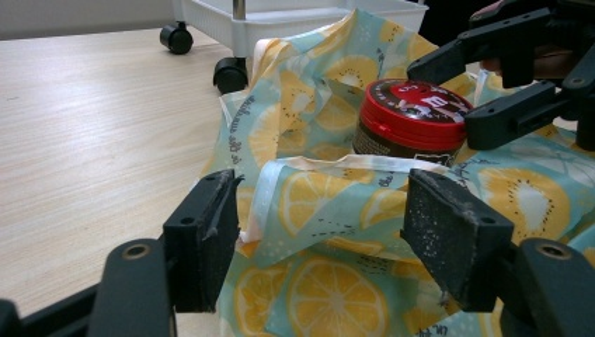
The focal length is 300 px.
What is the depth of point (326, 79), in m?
0.223
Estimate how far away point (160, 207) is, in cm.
19.7
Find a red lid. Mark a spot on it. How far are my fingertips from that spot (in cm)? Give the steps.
Where the fingertips would meet: at (325, 186), depth ≈ 11.2 cm
Red lid: at (414, 113), depth ≈ 16.1 cm
Forward = object depth - fingertip depth = 16.1 - 11.2 = 4.9 cm
Right of the fingertips ≈ 5.2 cm
Down from the fingertips ≈ -3.6 cm
Straight-line distance = √(forward² + right² + down²) = √(4.9² + 5.2² + (-3.6)²) = 8.0 cm
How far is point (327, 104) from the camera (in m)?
0.231
